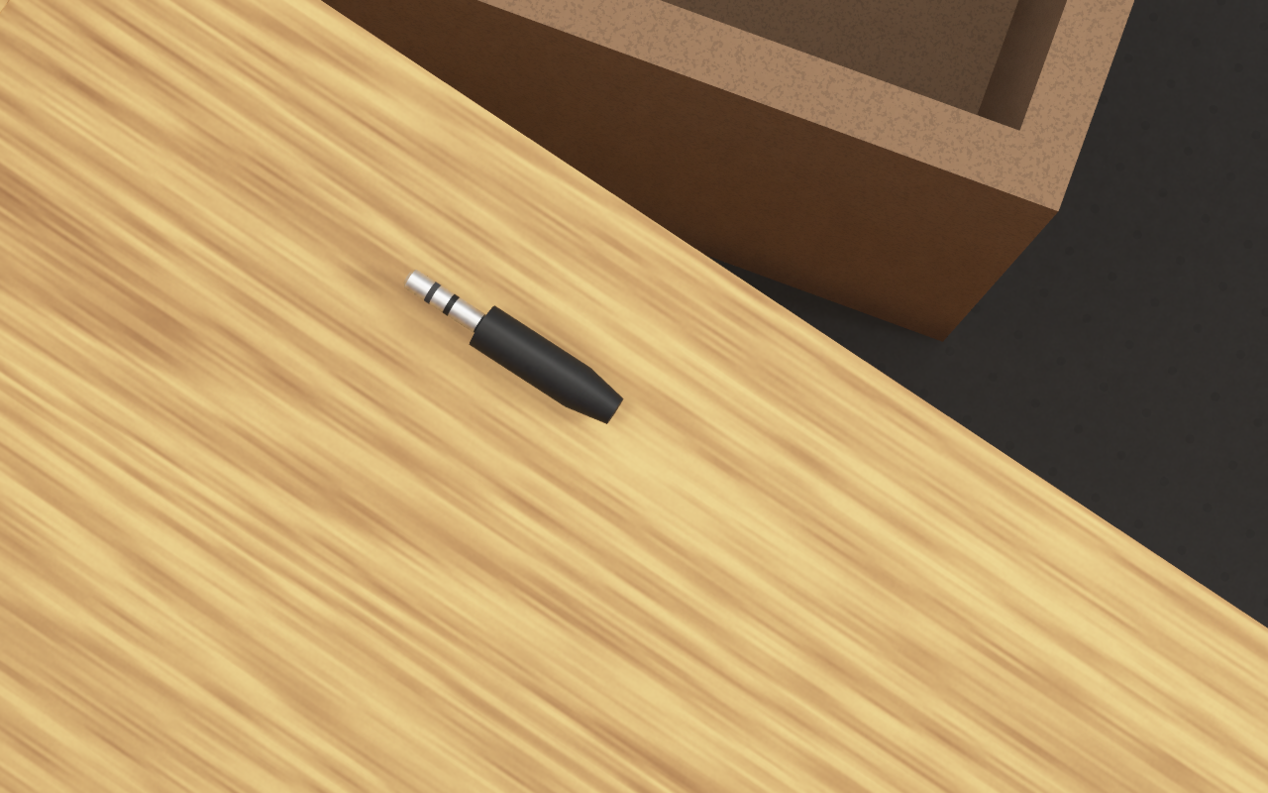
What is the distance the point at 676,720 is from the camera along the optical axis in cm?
47.4

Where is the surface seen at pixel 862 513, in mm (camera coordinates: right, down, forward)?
(36, 18, 477)

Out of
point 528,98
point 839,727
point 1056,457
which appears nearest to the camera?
point 839,727

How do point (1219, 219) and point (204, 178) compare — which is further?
point (1219, 219)

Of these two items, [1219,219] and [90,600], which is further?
[1219,219]

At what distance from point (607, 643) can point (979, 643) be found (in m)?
0.06

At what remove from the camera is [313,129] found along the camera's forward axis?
483 millimetres

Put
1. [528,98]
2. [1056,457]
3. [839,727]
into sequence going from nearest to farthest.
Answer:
[839,727], [528,98], [1056,457]

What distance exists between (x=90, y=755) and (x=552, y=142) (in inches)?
10.20

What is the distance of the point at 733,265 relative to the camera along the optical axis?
0.78 m

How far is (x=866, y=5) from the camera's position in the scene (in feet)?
2.58

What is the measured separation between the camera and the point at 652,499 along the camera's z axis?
0.48 m

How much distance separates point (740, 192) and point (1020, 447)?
14.5 centimetres

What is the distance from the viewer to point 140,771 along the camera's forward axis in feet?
1.55

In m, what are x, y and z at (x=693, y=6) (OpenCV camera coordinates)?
(0.016, -0.101, 0.787)

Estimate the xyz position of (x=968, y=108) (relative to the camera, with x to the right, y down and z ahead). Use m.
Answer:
(0.086, -0.074, 0.785)

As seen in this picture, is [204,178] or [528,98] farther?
[528,98]

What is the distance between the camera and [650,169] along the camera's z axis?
68.5 centimetres

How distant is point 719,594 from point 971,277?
0.21 metres

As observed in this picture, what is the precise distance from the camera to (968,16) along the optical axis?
2.582 ft

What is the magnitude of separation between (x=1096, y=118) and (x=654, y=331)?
0.34m

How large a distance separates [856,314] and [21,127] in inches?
13.31

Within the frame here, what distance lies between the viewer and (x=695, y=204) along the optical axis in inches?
27.94
